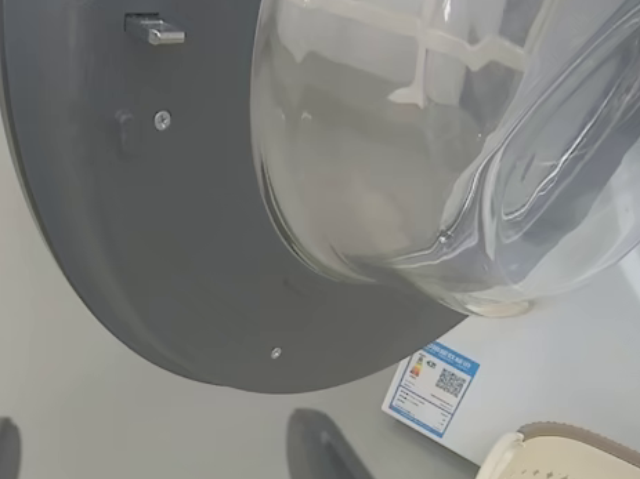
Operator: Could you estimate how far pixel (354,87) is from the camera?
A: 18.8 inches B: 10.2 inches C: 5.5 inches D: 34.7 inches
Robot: B
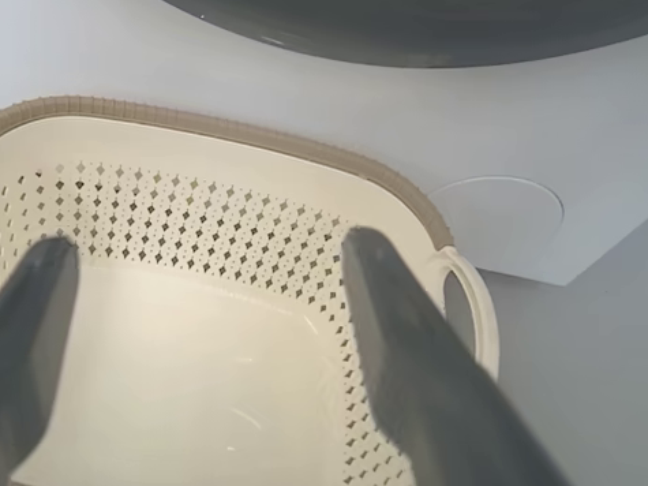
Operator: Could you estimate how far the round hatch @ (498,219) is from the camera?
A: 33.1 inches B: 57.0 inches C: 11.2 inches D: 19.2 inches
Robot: D
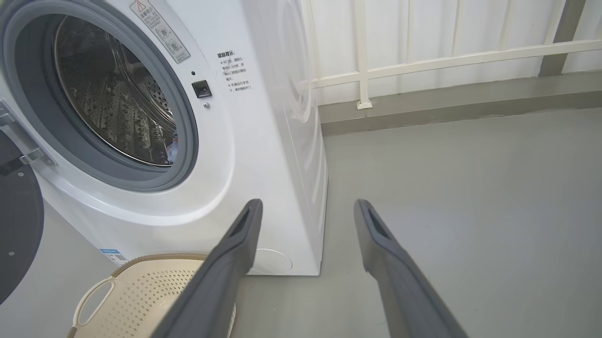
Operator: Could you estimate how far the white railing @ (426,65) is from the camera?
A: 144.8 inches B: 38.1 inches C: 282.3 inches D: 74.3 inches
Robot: B
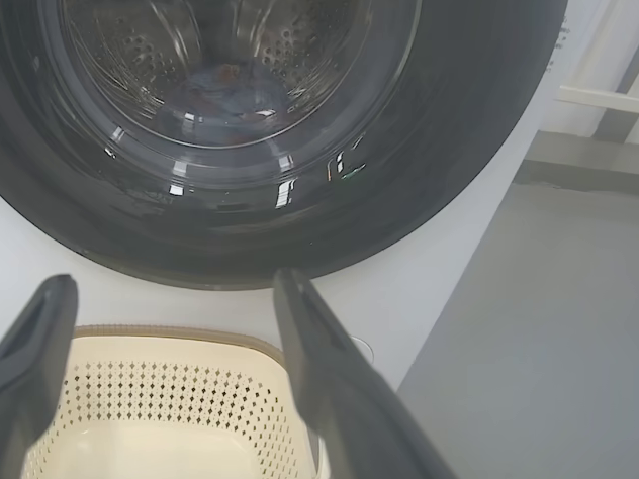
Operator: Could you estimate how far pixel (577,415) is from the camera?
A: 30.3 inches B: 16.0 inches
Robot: A
